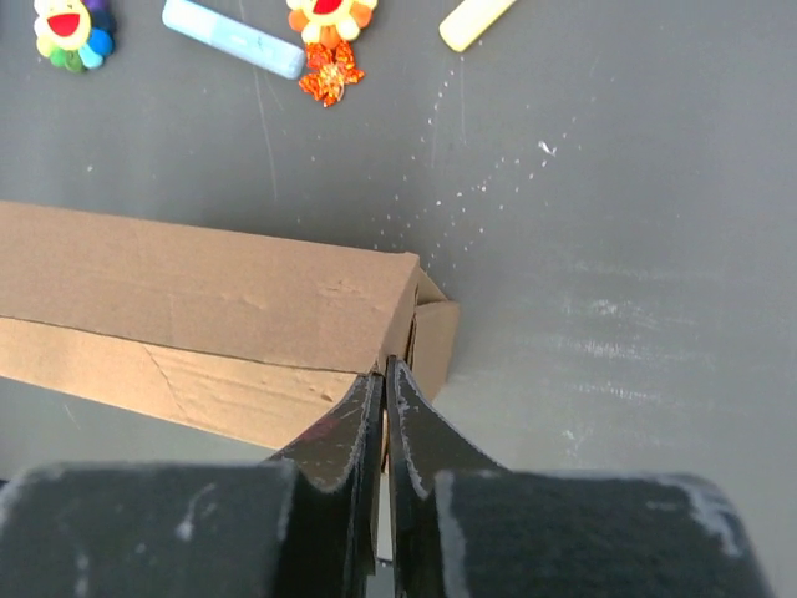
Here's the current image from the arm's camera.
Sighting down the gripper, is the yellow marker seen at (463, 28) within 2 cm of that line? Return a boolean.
False

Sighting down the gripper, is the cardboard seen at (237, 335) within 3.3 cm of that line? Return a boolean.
False

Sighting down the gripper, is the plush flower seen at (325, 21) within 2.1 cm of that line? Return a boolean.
False

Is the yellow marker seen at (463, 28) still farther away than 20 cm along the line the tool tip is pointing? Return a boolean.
True

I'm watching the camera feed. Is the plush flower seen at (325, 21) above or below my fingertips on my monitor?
Above

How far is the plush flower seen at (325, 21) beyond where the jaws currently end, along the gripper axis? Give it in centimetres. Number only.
29.5

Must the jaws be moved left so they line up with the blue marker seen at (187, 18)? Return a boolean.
True

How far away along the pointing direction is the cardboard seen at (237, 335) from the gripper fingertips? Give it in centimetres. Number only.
2.1

